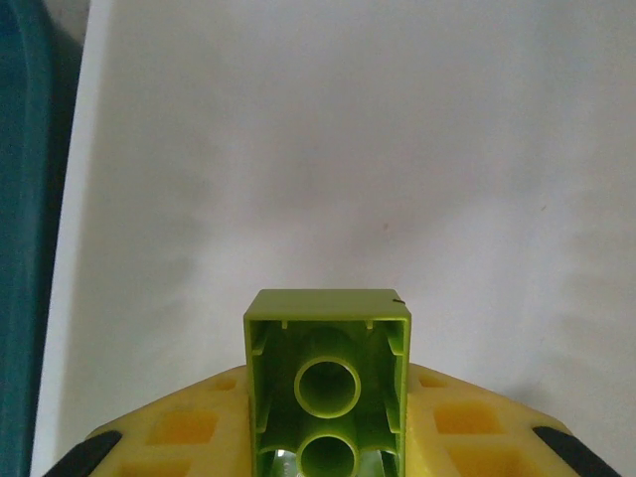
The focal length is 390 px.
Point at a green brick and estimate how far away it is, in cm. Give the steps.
Location: (328, 350)
Opposite edges: (250, 383), (405, 383)
Size in the image = 405 - 250 = 155 px
Real size ≈ 2.8 cm
Distance from the camera = focal length · real size / size in the image = 390 · 2.8 / 155 = 7.0 cm
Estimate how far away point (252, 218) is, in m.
0.15
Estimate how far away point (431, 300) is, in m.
0.15
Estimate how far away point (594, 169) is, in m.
0.15
